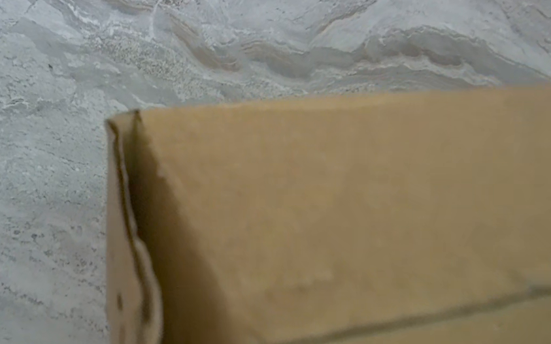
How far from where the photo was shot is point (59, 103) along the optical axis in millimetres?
217

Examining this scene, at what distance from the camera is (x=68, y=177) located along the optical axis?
201 millimetres

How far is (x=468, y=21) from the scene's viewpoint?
16.08 inches

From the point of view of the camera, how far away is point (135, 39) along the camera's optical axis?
0.851 feet

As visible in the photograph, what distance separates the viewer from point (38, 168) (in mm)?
196

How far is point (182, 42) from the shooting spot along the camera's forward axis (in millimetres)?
274

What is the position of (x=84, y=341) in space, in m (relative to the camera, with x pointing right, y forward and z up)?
(-0.080, 0.174, -0.069)

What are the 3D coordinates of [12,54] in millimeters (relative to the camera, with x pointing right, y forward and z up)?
(-144, 216, 63)

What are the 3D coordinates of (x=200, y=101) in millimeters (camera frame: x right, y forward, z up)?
(-44, 261, 39)

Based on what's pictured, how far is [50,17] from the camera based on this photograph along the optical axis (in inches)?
9.36

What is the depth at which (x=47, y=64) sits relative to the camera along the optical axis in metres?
0.223

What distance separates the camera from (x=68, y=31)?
240mm
